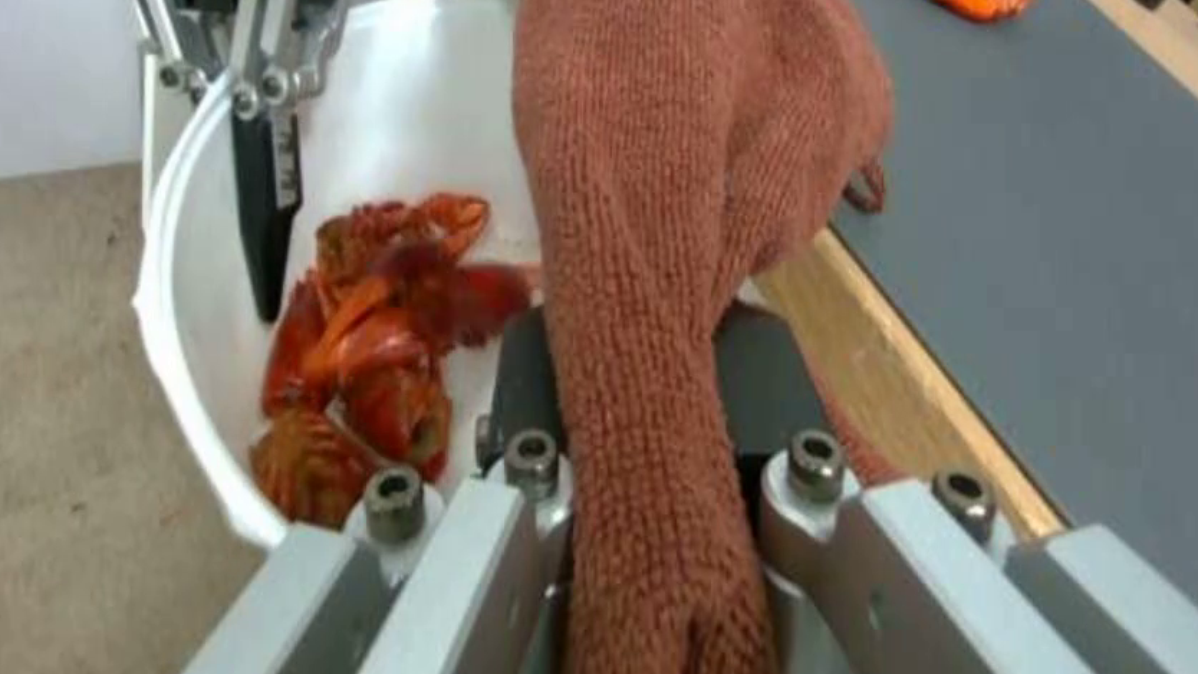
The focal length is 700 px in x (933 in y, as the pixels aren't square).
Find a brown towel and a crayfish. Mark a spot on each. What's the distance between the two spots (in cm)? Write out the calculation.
Brown towel: pixel (704, 88), depth ≈ 12.2 cm
Crayfish: pixel (355, 400), depth ≈ 26.2 cm
Difference across the image ≈ 11.9 cm
Depth difference = 26.2 − 12.2 = 14.0 cm
Distance = √(difference across the image² + depth difference²) = √(11.9² + 14.0²) = 18.4 cm
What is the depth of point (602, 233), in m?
0.107
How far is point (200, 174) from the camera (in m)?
0.228
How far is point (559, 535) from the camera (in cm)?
9.1
